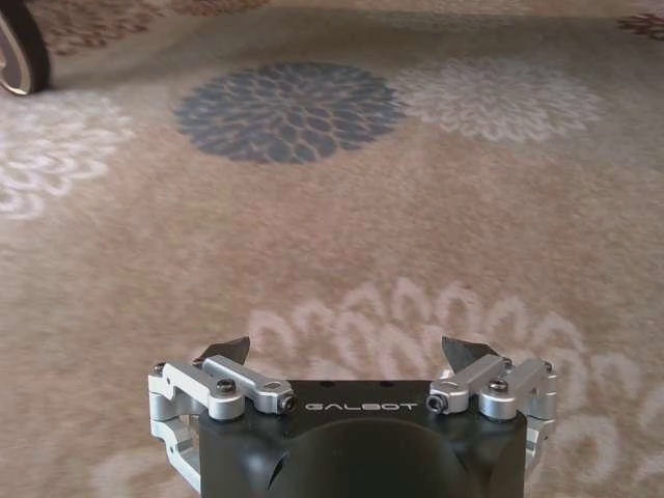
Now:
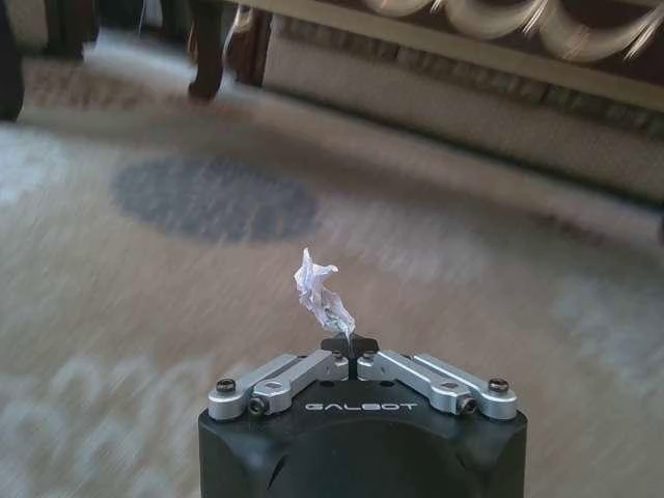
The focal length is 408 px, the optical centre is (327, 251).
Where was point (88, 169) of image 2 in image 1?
[149, 113]
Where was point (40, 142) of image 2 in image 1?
[88, 97]
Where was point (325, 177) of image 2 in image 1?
[381, 49]
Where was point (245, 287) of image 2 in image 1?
[366, 197]
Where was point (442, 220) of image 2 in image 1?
[527, 63]
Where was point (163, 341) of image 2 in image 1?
[321, 273]
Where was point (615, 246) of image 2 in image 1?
out of view
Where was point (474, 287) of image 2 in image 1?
[594, 133]
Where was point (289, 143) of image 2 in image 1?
[324, 19]
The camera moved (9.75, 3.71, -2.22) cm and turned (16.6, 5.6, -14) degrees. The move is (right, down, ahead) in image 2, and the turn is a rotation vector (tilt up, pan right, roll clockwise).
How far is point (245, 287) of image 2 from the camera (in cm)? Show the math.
Match in image 1: (366, 197)
Lens distortion: small
With the camera's turn undone = (366, 197) rotated by (-16.6, -5.6, 14) degrees = (324, 321)
Disparity in x = 324 - 245 = 79 px
Pixels from centre = 324 - 327 = -3 px
Depth = (focal length * move right - pixels from centre * move ahead) / disparity = (408 * 9.75 - (-3) * (-2.22)) / 79 = (3978 - 6.66) / 79 = 3971.34 / 79 = 50.3 cm
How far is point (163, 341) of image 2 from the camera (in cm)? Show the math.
Match in image 1: (321, 273)
Lens distortion: small
With the camera's turn undone = (321, 273) rotated by (-16.6, -5.6, 14) degrees = (259, 389)
Disparity in x = 259 - 163 = 96 px
Pixels from centre = 259 - 327 = -68 px
Depth = (focal length * move right - pixels from centre * move ahead) / disparity = (408 * 9.75 - (-68) * (-2.22)) / 96 = (3978 - 150.96) / 96 = 3827.04 / 96 = 39.9 cm
